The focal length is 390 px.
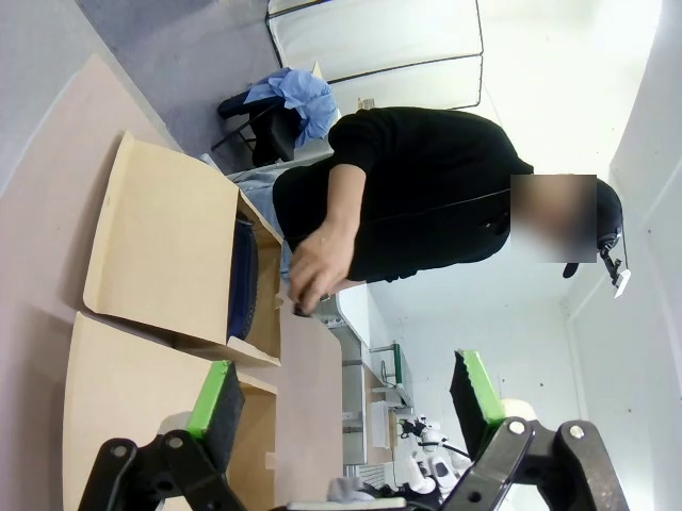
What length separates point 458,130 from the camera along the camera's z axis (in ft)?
2.506

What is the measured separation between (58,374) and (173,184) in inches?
10.78

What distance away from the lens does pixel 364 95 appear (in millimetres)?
3182

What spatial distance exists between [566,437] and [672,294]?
2.553 m

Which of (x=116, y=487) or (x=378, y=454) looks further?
(x=378, y=454)

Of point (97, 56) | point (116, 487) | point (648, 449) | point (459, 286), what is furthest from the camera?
point (459, 286)

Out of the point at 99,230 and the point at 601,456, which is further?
the point at 99,230

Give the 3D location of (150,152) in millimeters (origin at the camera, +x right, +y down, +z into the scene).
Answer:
(-249, -142, 450)

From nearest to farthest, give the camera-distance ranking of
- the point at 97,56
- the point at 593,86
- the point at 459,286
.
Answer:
the point at 97,56 → the point at 593,86 → the point at 459,286

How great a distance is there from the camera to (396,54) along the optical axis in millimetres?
2842

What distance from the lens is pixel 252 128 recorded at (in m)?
2.138

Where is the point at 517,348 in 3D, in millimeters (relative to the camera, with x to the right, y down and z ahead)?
(1672, 830, 3345)

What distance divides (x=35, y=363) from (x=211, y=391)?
0.286 m

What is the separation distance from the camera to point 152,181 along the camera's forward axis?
443 millimetres

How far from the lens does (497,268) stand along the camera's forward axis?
3.284 m

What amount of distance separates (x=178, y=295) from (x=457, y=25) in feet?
9.859

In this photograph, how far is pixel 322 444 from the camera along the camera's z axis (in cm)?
99.2

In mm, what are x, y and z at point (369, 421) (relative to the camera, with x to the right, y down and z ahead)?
(160, 911, 2070)

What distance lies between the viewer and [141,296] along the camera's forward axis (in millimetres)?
391

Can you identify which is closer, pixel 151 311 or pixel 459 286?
pixel 151 311

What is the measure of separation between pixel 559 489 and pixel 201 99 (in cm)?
219.8

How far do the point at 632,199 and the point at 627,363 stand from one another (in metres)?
1.202

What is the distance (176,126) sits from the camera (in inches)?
65.38
